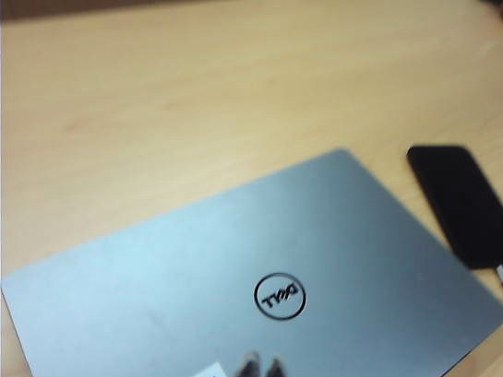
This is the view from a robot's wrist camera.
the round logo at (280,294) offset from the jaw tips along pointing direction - 7 in
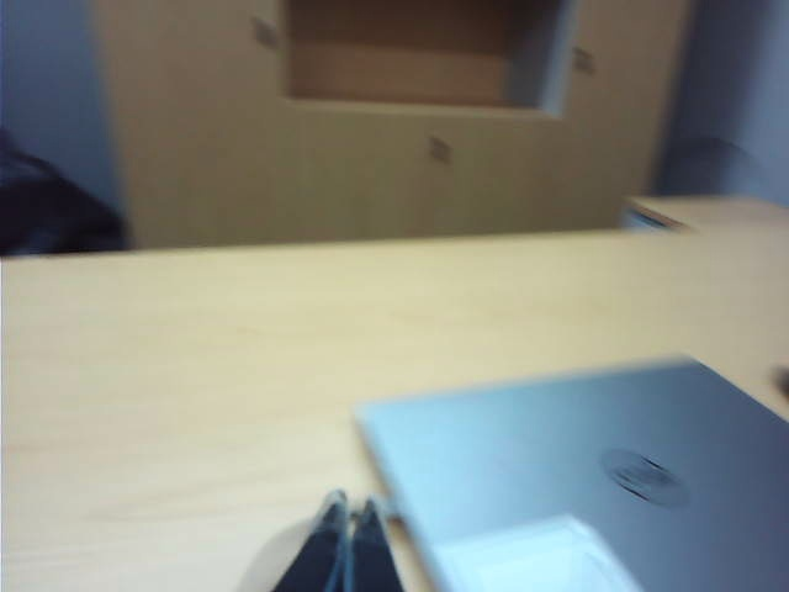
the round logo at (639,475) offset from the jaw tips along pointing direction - 8 in
